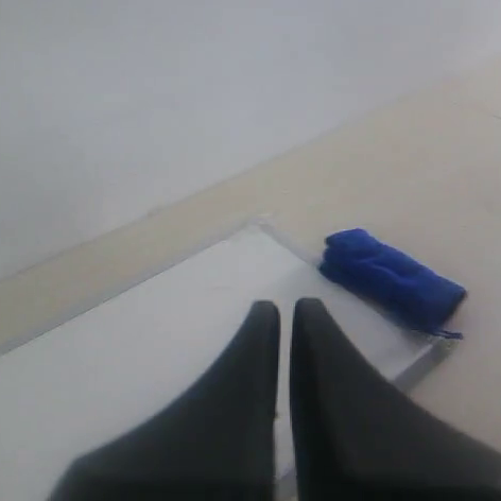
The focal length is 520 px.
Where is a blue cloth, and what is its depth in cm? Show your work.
Position in the image: (390, 275)
Endpoints: (326, 244), (451, 316)
Span in pixels = √((451 - 326)² + (316 - 244)²) = 144 px
Real span ≈ 15.7 cm
Distance = focal length · real span / span in pixels = 520 · 15.7 / 144 = 56.7 cm
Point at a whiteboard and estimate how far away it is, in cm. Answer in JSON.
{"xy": [109, 352], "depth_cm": 53.7}
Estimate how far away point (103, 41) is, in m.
0.546
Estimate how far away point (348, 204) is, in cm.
72.3
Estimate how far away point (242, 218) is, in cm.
71.1
